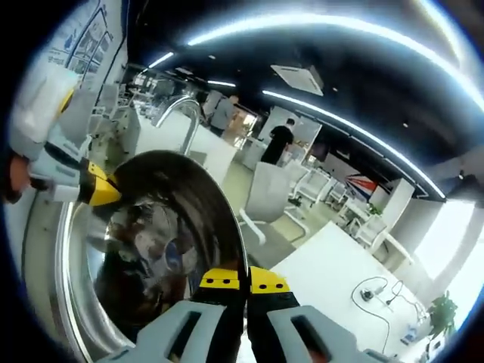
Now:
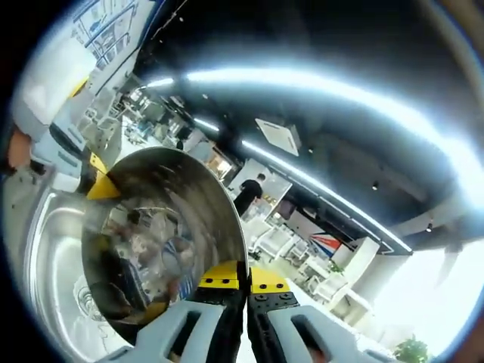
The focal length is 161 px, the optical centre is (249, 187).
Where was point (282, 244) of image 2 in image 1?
[320, 188]
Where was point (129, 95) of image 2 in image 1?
[133, 82]
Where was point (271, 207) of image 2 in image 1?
[305, 151]
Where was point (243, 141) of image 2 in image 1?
[264, 91]
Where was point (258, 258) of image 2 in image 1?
[299, 204]
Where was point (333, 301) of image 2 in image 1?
[374, 246]
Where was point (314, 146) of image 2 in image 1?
[337, 84]
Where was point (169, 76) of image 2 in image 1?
[167, 51]
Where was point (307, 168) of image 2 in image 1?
[334, 107]
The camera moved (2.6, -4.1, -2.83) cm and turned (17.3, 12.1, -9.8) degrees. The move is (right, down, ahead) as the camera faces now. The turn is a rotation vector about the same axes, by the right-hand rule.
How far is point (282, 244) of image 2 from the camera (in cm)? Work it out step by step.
Same point in image 1: (320, 188)
Lens distortion: too large to triangulate
Estimated depth ≈ 283.4 cm
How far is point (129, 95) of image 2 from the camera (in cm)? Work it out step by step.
Same point in image 1: (133, 82)
Lens distortion: too large to triangulate
Estimated depth ≈ 404.9 cm
